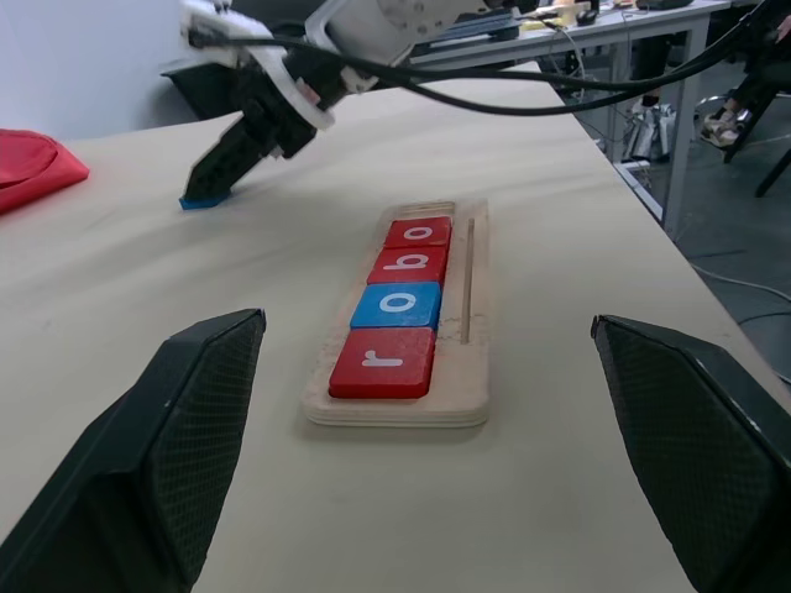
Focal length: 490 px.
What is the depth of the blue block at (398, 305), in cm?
18.4
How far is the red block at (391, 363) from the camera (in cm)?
15.5
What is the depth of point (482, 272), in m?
0.20
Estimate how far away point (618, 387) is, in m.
0.09
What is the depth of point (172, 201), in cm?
36.9
